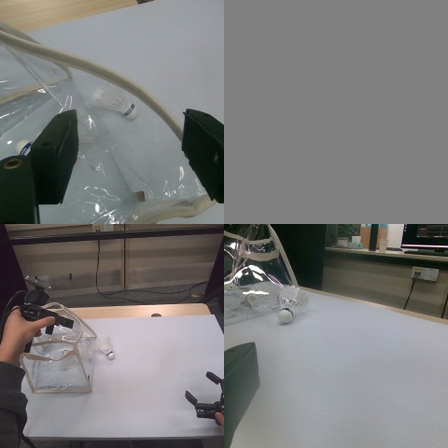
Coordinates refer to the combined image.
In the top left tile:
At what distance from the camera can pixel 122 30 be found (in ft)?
1.370

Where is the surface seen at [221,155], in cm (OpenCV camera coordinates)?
(3.8, 1.5, 7.0)

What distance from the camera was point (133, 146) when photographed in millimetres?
344

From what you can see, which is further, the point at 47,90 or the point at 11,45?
the point at 47,90

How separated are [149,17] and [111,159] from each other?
32.5 centimetres

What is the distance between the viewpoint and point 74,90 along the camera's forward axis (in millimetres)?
345

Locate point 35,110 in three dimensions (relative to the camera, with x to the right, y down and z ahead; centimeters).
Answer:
(-12.0, -0.2, 31.8)

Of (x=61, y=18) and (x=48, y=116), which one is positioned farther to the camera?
(x=61, y=18)

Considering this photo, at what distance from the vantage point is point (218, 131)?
3.08 inches

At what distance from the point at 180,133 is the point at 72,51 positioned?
29.8 cm

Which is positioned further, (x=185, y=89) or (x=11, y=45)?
(x=185, y=89)

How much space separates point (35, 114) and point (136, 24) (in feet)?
0.928

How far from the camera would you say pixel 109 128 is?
342 mm

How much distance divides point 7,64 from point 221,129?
339 millimetres

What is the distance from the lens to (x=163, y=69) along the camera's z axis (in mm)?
414

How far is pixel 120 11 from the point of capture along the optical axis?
1.415ft

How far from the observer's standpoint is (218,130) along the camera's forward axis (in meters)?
0.080
